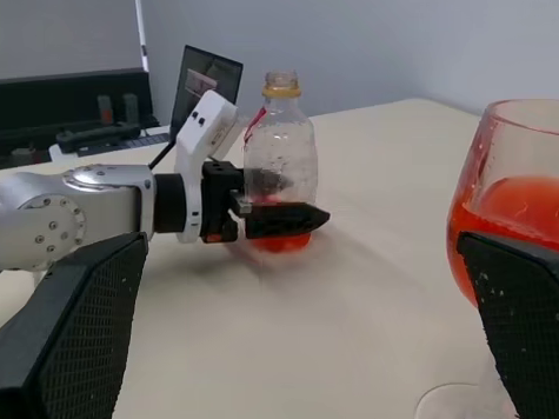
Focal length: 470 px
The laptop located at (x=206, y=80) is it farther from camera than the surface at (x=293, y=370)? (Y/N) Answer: Y
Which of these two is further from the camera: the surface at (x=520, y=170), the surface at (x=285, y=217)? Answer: the surface at (x=285, y=217)
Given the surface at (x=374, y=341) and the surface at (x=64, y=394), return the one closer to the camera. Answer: the surface at (x=64, y=394)
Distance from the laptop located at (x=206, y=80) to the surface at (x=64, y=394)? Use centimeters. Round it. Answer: 85 centimeters
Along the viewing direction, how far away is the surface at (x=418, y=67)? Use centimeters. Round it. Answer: 83 centimeters
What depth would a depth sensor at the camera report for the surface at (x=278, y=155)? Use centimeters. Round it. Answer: 37 centimeters
